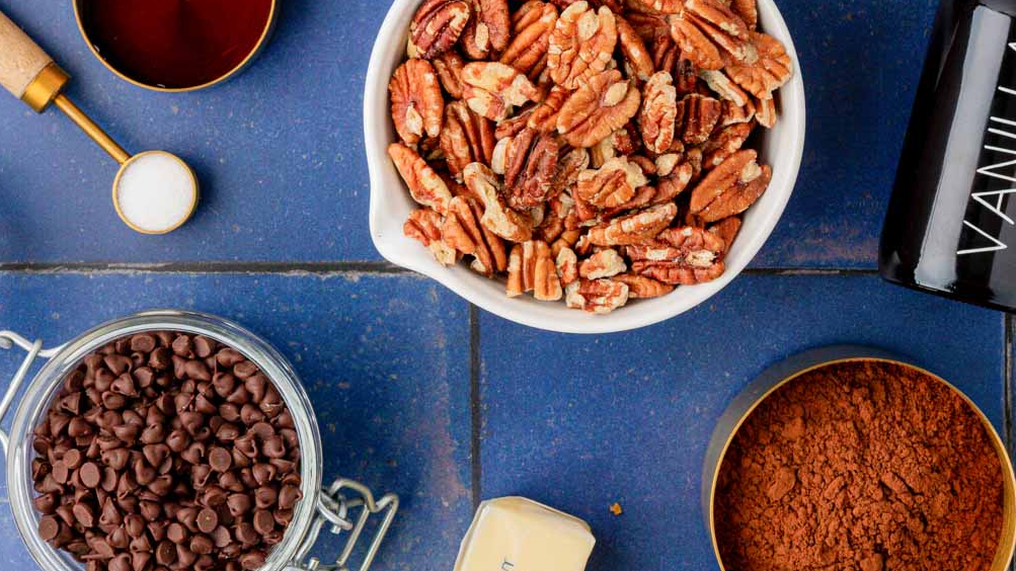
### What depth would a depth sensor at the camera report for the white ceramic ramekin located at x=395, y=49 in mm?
440 millimeters.

